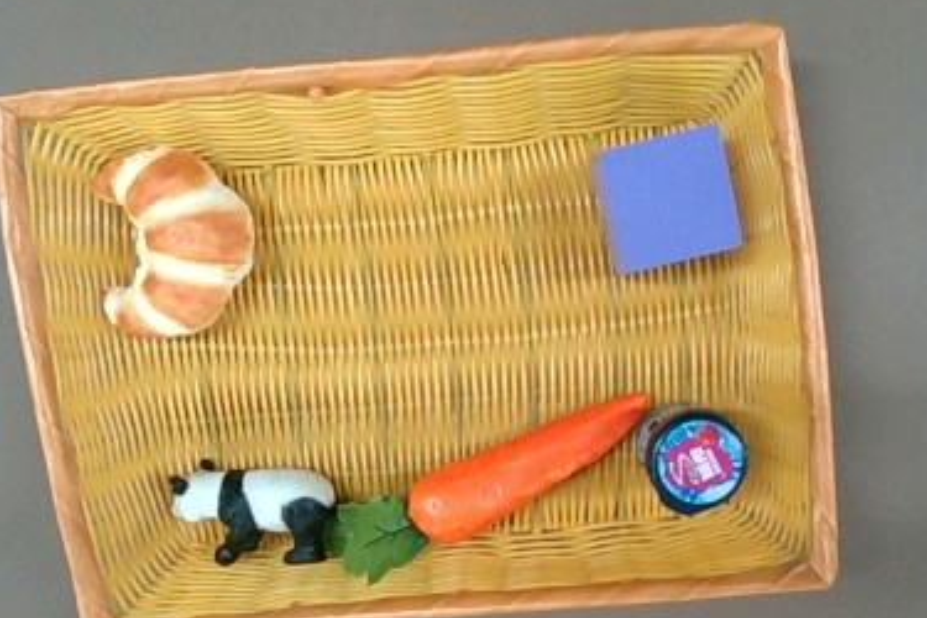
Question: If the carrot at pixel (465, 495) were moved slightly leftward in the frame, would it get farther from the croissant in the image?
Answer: no

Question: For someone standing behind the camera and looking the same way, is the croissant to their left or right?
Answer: left

